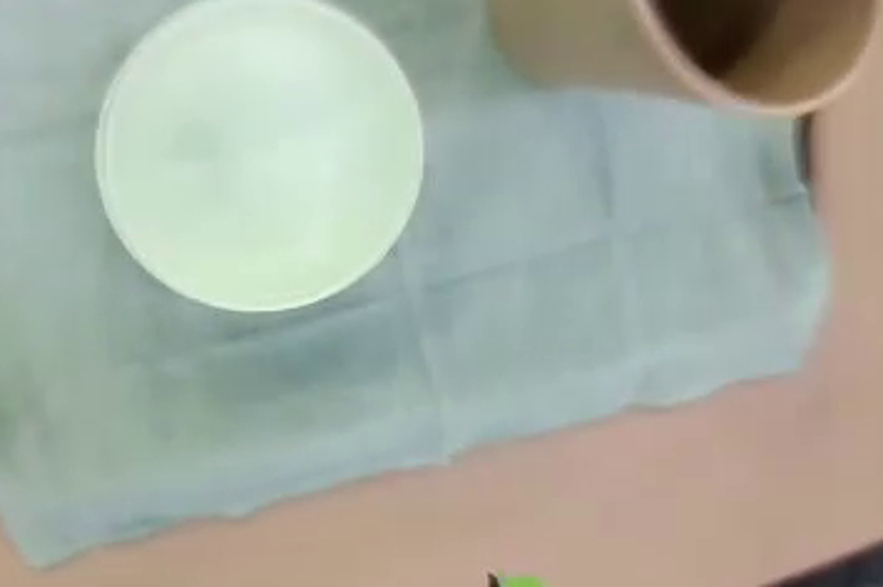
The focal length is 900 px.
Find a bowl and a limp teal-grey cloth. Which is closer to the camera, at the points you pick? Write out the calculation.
Bowl: pixel (259, 125), depth ≈ 33.5 cm
Limp teal-grey cloth: pixel (608, 252), depth ≈ 38.0 cm
Compare the depths: 33.5 < 38.0
Closer to the camera: bowl
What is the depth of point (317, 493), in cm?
41.4
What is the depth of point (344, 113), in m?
0.33
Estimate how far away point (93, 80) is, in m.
0.35
